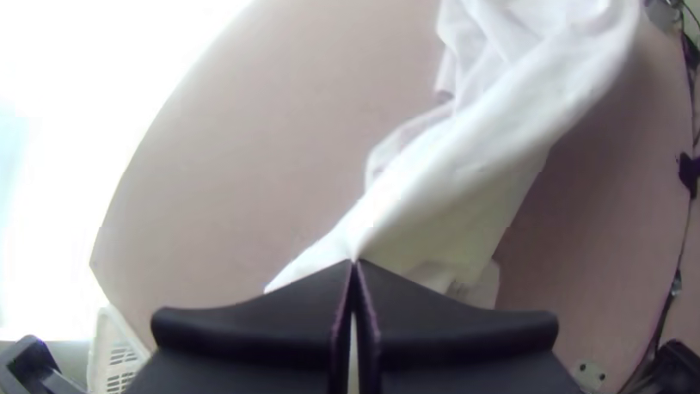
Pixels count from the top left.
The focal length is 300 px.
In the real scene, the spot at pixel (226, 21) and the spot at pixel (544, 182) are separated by 0.51 m, point to point.
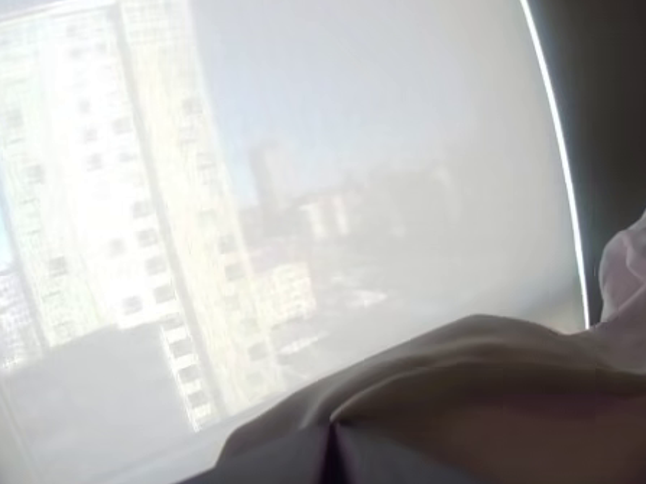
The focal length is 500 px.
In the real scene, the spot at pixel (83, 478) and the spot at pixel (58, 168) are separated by 0.44 m, point to point.
